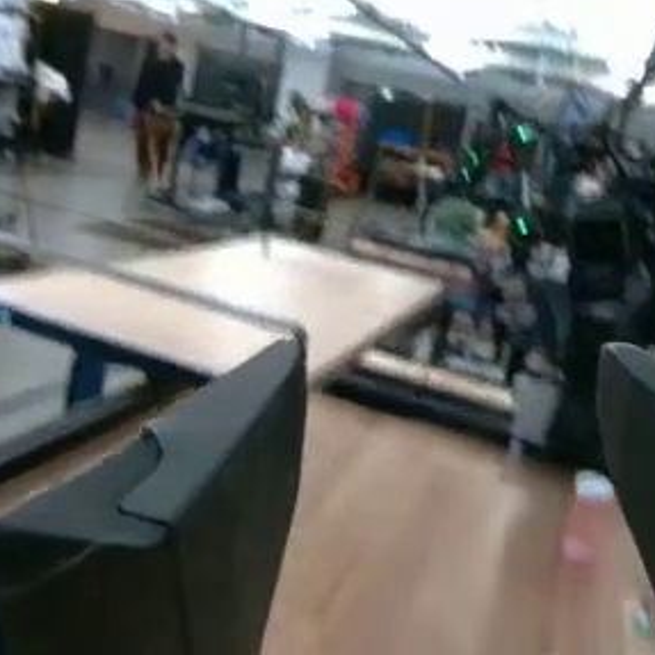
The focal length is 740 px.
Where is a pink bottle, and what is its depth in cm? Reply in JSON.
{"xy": [589, 510], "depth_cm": 53.7}
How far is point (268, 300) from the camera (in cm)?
52.2
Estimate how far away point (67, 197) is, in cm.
443.2
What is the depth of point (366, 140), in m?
4.44
